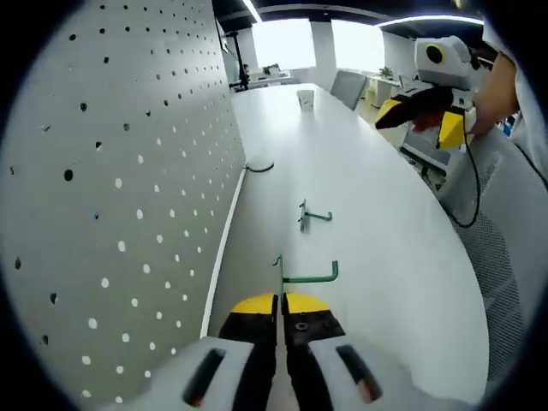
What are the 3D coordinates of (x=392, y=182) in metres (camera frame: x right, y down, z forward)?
(0.207, -0.047, 0.274)

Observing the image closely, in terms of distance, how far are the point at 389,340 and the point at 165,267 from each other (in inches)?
8.31

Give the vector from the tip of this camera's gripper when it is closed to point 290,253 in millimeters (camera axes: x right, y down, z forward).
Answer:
(19, 2, 85)

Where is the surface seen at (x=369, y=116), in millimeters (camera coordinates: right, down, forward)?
(1826, -1832, 2887)

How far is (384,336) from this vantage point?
0.393ft

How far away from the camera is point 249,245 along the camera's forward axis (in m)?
0.226

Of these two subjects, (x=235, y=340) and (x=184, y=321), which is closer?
(x=235, y=340)

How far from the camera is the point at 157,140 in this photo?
10.9cm

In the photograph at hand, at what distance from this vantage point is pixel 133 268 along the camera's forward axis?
8.1 cm

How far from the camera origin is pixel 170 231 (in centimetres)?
12.7

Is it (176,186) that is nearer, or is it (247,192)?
(176,186)

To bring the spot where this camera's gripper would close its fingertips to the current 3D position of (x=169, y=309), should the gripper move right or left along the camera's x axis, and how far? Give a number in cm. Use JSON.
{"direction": "left", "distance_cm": 8.1}

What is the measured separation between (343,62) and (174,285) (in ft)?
19.743

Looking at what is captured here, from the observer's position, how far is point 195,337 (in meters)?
0.129

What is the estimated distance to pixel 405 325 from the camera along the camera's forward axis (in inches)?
4.74

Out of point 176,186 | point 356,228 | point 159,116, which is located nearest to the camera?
point 159,116

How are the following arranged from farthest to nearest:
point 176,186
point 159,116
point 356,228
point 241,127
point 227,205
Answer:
point 241,127
point 227,205
point 356,228
point 176,186
point 159,116

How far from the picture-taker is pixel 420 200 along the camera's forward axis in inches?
9.22

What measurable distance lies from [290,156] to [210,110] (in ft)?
0.690

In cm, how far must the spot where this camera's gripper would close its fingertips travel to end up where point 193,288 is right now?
8.3

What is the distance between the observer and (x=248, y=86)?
8.928 feet

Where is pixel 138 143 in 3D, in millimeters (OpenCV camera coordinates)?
(-93, -44, 89)

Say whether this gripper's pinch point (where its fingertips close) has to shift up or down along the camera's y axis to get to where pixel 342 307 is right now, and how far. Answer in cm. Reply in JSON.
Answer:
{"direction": "down", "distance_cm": 4.8}

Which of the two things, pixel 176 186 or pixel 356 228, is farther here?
pixel 356 228

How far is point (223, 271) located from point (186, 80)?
22.1 centimetres

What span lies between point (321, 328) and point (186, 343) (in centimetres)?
13.0

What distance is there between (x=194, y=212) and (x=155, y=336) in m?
0.121
